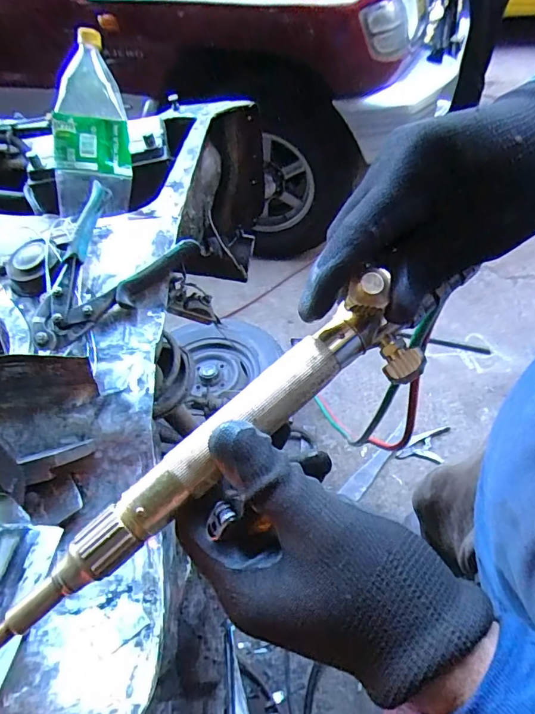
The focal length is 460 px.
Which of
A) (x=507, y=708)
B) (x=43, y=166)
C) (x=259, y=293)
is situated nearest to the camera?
(x=507, y=708)

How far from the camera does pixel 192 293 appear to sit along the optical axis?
123.7 centimetres

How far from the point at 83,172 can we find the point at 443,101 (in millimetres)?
1682

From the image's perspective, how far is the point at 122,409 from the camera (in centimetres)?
44.9

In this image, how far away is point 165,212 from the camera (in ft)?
1.89

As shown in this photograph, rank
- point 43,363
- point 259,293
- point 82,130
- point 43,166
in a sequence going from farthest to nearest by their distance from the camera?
point 259,293
point 43,166
point 82,130
point 43,363

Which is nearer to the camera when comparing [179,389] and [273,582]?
[273,582]

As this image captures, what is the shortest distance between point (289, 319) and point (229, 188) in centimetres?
102.4

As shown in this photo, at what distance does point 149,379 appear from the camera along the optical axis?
18.10 inches

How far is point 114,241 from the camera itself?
1.812ft

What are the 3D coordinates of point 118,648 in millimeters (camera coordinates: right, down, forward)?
(-118, 231, 364)

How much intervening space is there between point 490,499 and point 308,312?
0.25 m

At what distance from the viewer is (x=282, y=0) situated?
1.45 meters

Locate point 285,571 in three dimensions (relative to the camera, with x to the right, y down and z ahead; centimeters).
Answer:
(0.8, 9.5, 20.4)

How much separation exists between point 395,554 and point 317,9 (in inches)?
74.48

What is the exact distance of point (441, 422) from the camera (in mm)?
1564

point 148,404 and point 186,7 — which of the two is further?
point 186,7

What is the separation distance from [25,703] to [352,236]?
1.256 feet

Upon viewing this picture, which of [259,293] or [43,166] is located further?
[259,293]

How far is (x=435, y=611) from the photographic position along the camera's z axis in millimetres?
188

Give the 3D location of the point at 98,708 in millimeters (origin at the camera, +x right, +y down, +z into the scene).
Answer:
(-121, 250, 328)

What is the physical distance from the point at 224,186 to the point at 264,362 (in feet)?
2.57

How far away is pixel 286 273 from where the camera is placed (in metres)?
2.15
